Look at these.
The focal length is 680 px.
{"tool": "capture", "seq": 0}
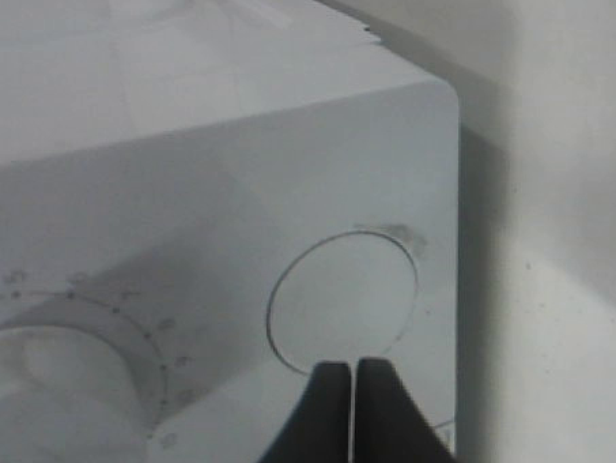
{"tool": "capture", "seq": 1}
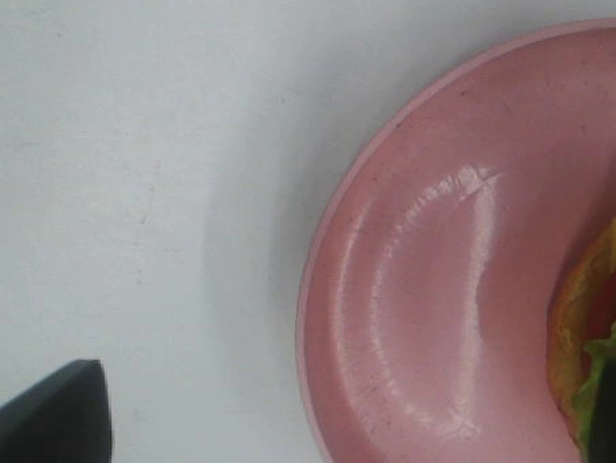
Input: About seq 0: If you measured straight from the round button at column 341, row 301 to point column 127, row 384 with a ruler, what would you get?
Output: 1.8 in.
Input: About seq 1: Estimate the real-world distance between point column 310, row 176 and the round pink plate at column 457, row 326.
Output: 3.1 in.
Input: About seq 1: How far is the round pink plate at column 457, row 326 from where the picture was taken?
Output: 10.1 in.
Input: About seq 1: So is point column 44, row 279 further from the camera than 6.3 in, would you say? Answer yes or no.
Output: Yes.
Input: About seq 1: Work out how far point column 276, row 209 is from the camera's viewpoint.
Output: 9.8 in.
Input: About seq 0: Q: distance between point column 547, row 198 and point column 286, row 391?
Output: 2.8 in.
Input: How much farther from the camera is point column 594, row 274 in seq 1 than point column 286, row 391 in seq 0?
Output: 3.0 in.
